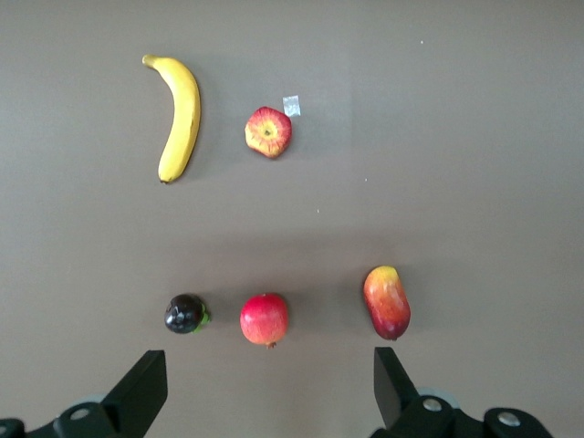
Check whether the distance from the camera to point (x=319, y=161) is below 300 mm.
no

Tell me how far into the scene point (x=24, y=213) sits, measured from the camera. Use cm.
Around 58.6 cm.

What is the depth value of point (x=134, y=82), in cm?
Somewhere near 54.3 cm.

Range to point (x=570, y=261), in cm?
The camera is 57.2 cm from point (x=570, y=261).

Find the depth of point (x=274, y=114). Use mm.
Roughly 503 mm from the viewpoint.

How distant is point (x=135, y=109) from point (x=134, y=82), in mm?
Looks like 41 mm.

